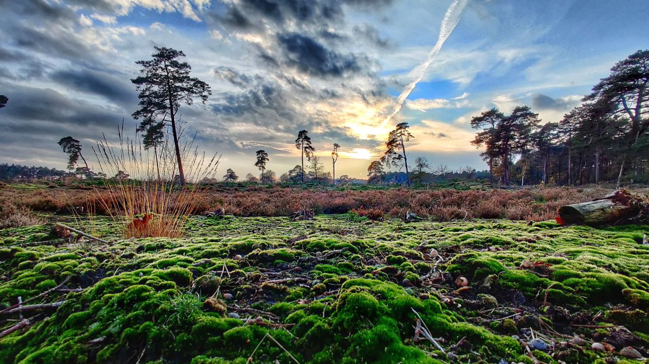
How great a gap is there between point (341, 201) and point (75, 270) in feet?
29.4

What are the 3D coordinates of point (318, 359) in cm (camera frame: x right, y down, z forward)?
(-4, 116, 156)

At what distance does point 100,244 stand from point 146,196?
128 centimetres

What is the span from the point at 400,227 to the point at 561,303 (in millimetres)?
3929

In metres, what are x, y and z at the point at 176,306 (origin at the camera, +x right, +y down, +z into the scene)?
(-1.22, 1.03, 1.97)

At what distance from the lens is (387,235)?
5.13m

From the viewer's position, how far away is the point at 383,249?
148 inches

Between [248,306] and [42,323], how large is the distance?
158cm

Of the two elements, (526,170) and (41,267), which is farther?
(526,170)

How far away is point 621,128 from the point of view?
2453cm

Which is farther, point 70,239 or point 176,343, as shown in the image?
point 70,239

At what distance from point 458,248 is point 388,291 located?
217 cm

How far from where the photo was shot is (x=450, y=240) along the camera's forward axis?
13.8 ft

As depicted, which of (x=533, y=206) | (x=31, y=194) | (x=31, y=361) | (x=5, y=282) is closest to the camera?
(x=31, y=361)

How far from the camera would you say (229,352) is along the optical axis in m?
1.62

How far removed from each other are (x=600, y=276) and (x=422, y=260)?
1.69 metres

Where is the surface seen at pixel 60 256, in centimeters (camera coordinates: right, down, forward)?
(-331, 94, 299)

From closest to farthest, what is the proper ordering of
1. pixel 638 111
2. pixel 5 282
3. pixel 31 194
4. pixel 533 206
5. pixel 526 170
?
pixel 5 282
pixel 533 206
pixel 31 194
pixel 638 111
pixel 526 170

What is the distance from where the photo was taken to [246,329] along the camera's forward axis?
1781 mm

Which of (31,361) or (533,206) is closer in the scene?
(31,361)

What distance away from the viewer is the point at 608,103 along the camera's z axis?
80.6ft

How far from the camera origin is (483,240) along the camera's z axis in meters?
4.15

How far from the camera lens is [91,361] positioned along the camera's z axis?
1603mm
